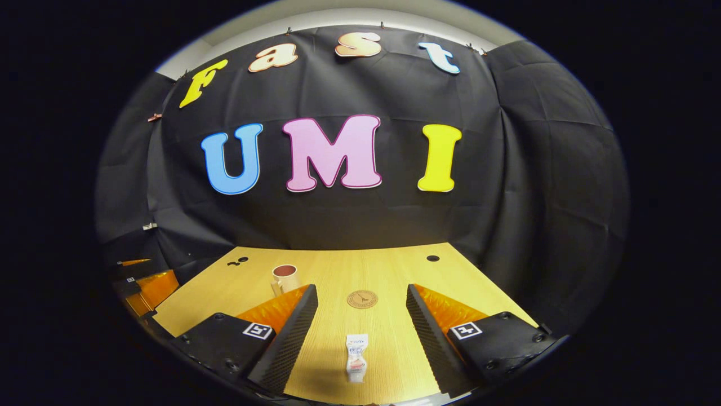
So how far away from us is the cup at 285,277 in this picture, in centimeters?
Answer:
42.9 cm
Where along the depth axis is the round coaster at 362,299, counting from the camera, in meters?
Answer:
0.467 m
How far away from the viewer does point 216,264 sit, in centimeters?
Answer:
59.4 cm
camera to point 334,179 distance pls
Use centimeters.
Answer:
65.4 cm
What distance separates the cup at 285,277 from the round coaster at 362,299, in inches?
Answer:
9.0 in
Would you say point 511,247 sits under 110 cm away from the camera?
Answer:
yes
